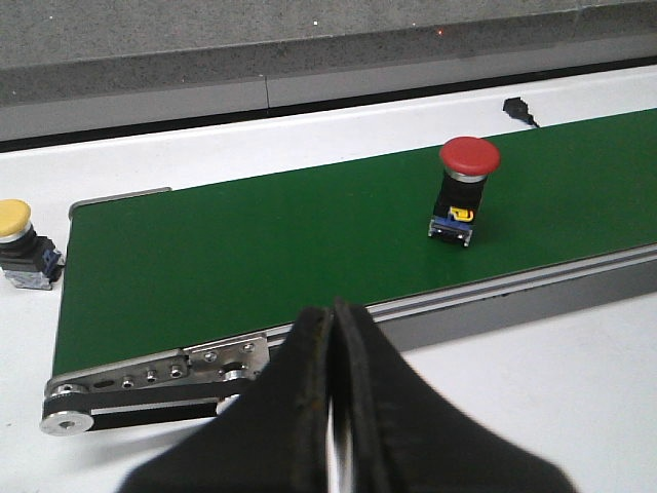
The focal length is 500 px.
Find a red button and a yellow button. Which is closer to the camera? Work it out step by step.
Red button: at (473, 156), depth: about 32.4 cm
Yellow button: at (14, 211), depth: about 39.3 cm
Depths: 32.4 < 39.3
Closer to the camera: red button
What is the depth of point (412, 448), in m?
0.063
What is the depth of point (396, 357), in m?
0.091
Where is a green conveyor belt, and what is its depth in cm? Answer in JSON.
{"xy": [175, 269], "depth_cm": 35.9}
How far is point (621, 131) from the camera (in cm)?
46.4
